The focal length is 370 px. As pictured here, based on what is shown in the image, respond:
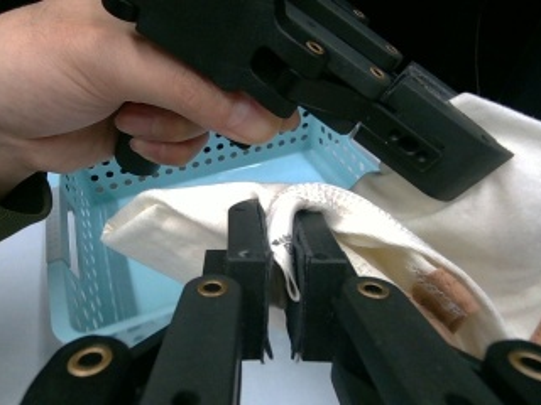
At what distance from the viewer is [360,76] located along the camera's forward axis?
0.10 metres

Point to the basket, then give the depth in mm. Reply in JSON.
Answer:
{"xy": [129, 279], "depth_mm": 326}

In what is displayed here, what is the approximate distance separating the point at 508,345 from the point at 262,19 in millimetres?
83

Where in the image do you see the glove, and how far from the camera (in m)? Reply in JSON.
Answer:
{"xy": [518, 210], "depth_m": 0.102}

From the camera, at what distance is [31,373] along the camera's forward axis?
0.854 ft

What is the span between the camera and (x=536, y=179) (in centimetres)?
9.9

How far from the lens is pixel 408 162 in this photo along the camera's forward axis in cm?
11.5

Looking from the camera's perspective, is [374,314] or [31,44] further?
[31,44]

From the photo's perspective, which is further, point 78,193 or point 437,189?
point 78,193

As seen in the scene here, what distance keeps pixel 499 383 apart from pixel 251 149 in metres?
0.38

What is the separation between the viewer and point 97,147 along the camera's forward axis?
153 millimetres

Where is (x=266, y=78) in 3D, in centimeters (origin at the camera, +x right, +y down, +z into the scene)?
(-0.1, -3.3, 9.9)

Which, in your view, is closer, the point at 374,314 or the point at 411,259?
the point at 374,314

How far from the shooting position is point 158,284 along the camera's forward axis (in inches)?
12.74

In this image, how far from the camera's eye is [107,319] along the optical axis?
280mm

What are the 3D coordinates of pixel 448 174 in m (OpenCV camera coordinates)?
(0.052, -0.008, 0.114)

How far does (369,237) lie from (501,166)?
0.04 meters

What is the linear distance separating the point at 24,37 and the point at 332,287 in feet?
0.39

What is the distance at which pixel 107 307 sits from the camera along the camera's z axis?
0.29m
